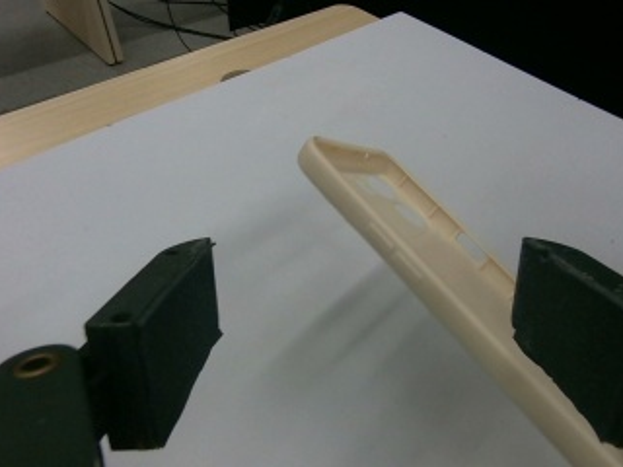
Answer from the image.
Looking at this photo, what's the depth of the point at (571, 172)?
~0.362m
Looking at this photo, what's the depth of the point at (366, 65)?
~0.452m
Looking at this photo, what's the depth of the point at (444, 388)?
~0.236m
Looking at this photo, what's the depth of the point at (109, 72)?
~1.584m
